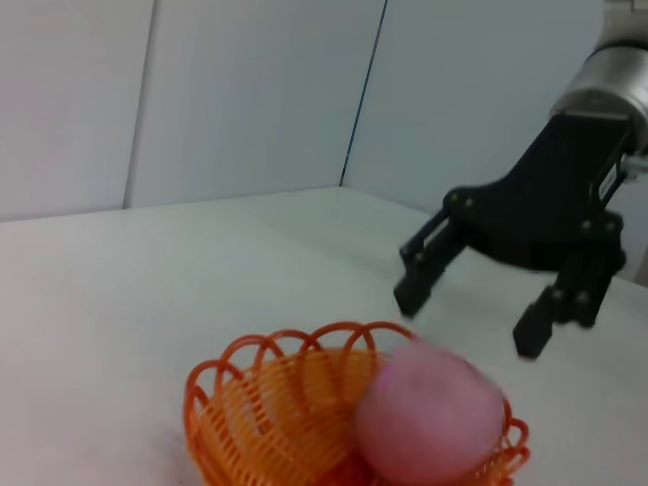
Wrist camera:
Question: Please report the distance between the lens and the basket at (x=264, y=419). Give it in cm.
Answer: ~27.9 centimetres

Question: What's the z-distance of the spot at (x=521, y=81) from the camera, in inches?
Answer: ~29.9 inches

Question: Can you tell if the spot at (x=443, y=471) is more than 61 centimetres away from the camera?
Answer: No

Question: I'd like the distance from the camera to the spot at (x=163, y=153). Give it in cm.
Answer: ~59.1 centimetres

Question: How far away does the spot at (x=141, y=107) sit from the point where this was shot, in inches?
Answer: ~21.9 inches

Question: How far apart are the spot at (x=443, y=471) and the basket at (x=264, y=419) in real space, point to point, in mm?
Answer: ~73 millimetres

